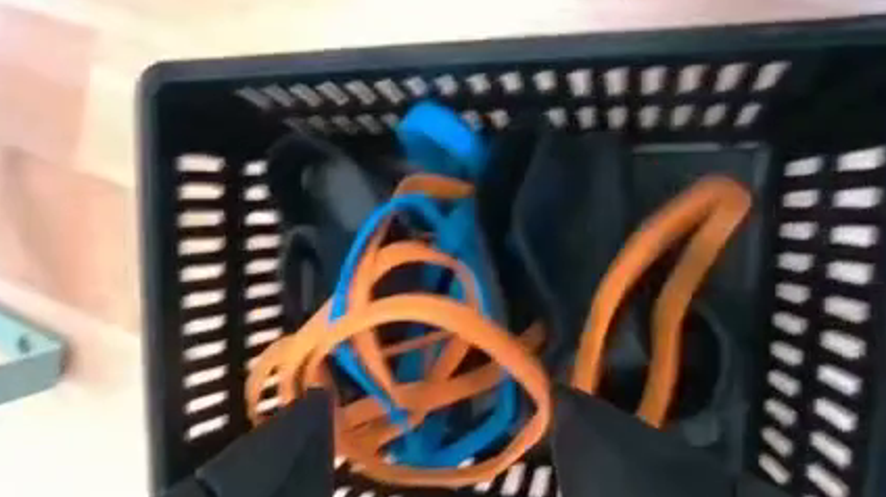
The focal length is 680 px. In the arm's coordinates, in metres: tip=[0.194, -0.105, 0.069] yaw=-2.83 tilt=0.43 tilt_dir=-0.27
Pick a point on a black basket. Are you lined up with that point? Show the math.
Black basket: pixel (793, 105)
Spot straight below the gripper: (506, 366)
Offset right in the image ≈ 0.054 m
Offset up in the image ≈ 0.055 m
Image right, in the arm's axes = (cos(yaw), sin(yaw)) = (cos(-2.83), sin(-2.83)) = (-0.952, -0.307)
Image up, in the arm's axes = (-sin(yaw), cos(yaw)) = (0.307, -0.952)
Move = offset right × image right + offset up × image up = 0.054 × (-0.952, -0.307) + 0.055 × (0.307, -0.952) = (-0.035, -0.069) m
Goal = tip + move = (0.194, -0.105) + (-0.035, -0.069) = (0.159, -0.174) m
Distance to move = √((-0.035)² + (-0.069)²) = 0.077 m
Lined up (within 0.02 m)? 0.077 ≥ 0.02, so no
